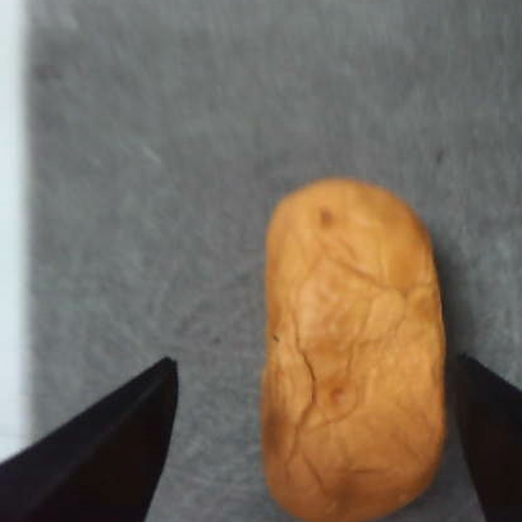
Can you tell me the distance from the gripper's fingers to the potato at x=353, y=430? 2.5 centimeters
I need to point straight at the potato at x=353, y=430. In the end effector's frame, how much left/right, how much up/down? 0.8 centimeters to the right, 2.2 centimeters down
